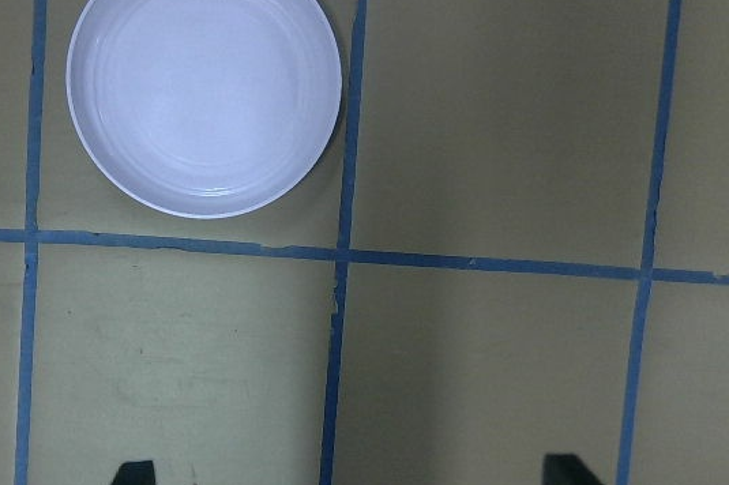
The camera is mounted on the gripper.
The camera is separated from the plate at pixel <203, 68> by 48.0 cm.
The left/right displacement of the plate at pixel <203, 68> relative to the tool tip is 8.6 cm left.
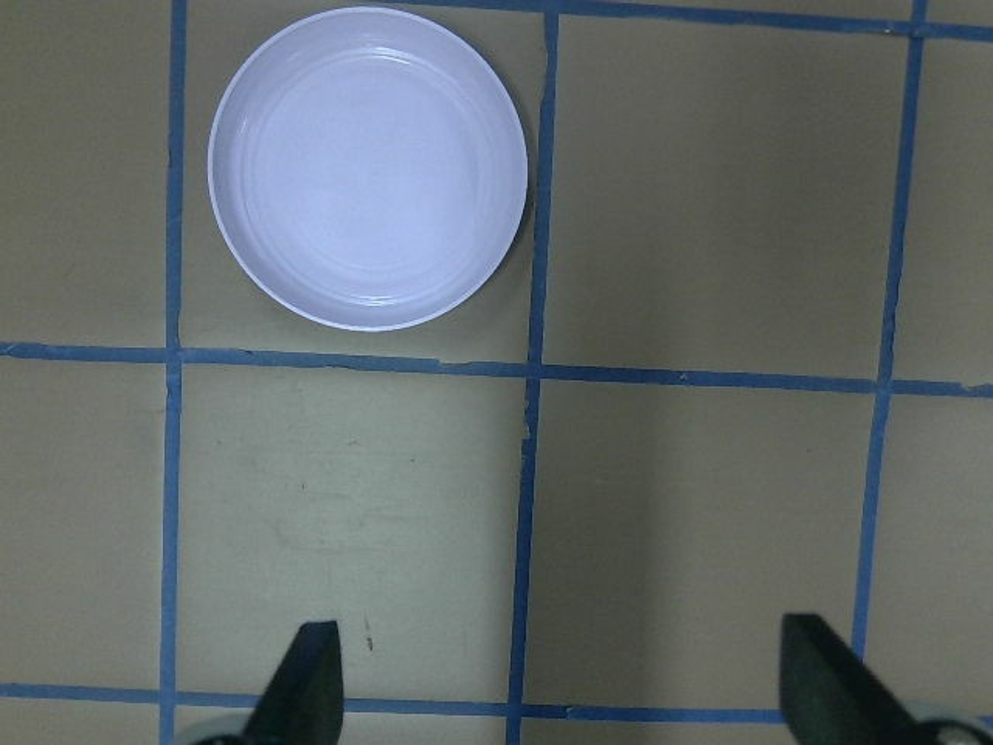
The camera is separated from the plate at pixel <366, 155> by 47.1 cm.
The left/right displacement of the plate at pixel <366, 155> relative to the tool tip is 10.3 cm left.
